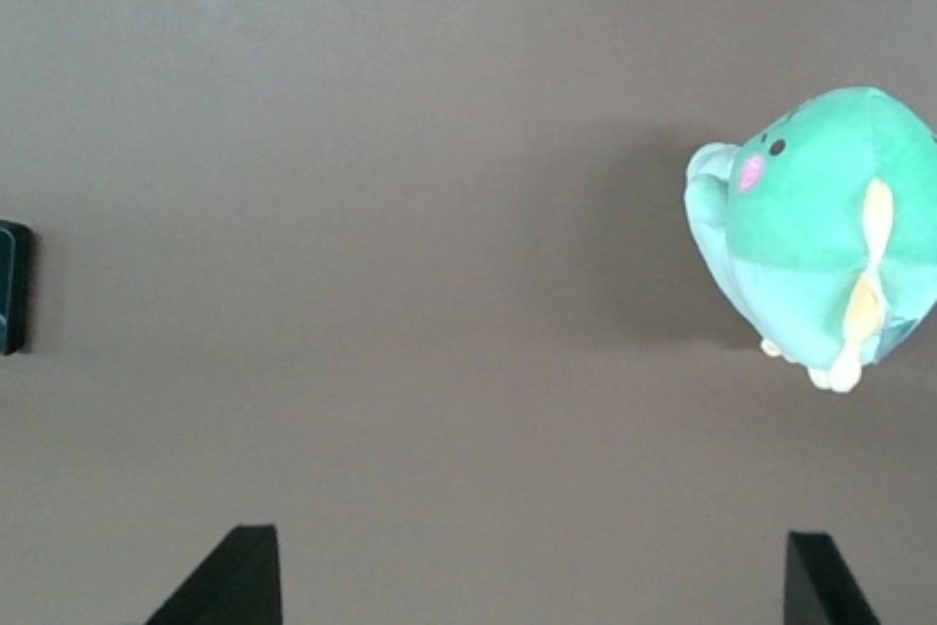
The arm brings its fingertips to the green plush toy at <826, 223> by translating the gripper 11 centimetres right, 4 centimetres up and 19 centimetres forward.
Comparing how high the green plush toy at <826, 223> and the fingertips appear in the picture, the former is higher.
